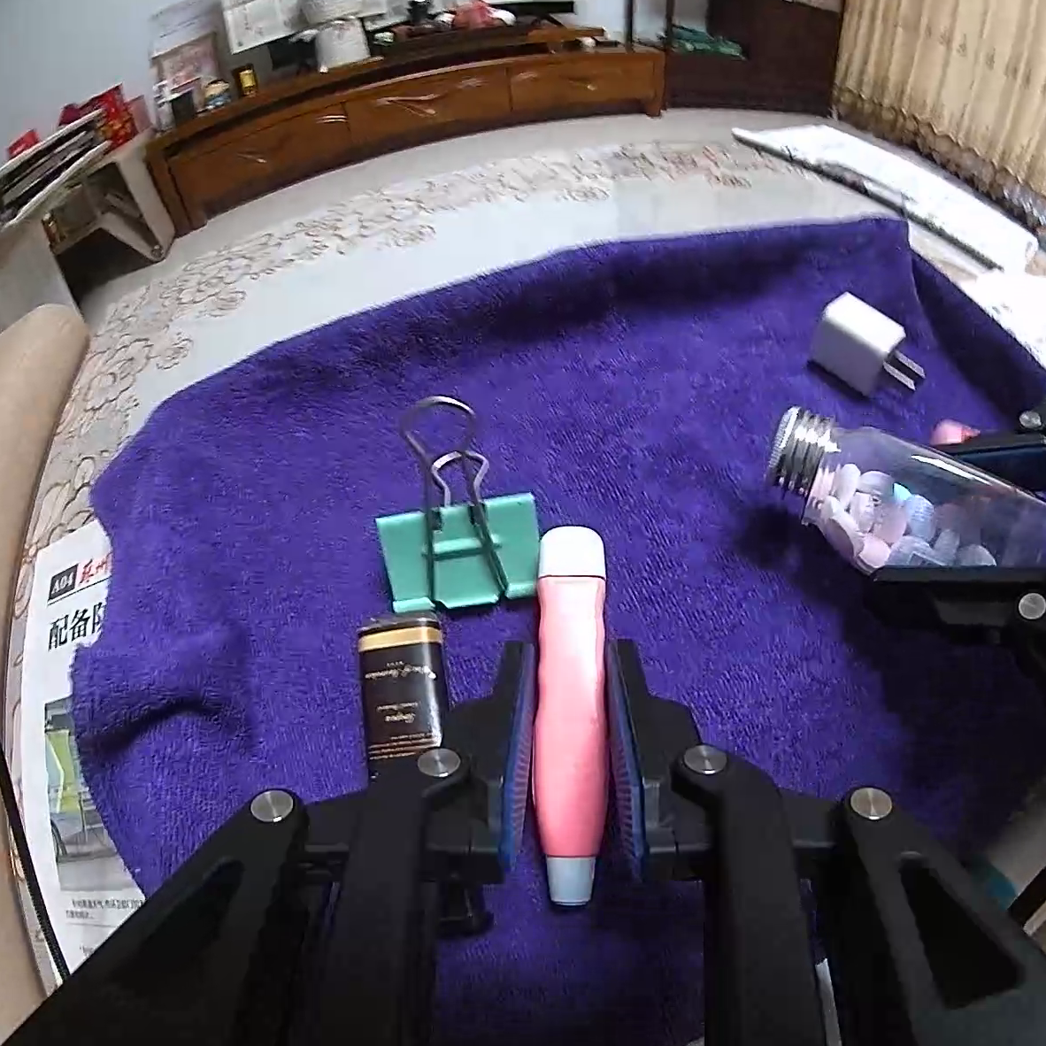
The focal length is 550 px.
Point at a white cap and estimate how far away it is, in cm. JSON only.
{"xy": [572, 553], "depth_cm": 13.2}
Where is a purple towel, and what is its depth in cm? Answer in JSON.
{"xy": [665, 366], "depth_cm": 19.2}
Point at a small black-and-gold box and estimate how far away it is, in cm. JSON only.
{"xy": [401, 689], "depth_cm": 12.1}
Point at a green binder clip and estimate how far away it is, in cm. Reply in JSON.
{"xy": [458, 557], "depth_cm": 13.6}
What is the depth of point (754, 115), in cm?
178.8
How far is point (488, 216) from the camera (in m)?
0.28
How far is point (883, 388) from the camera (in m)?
0.18
